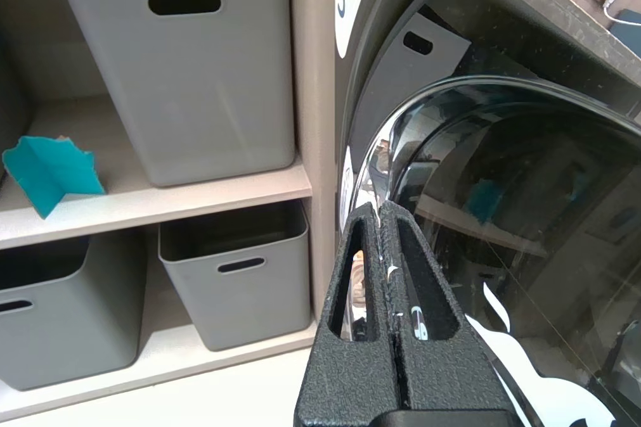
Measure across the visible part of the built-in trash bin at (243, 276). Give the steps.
Physical size ≈ 23.3 cm
Endpoints: (176, 288), (307, 265)
Size in the image = √((307 - 176)² + (288 - 265)²) = 133 px
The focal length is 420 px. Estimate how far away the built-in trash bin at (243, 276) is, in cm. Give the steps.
Distance from the camera = focal length · physical size / size in the image = 420 · 23.3 / 133 = 73.6 cm
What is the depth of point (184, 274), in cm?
69.6
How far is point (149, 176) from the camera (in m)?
0.619
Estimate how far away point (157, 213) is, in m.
0.603
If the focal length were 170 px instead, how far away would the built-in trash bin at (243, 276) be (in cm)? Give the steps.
Distance from the camera = focal length · physical size / size in the image = 170 · 23.3 / 133 = 29.8 cm
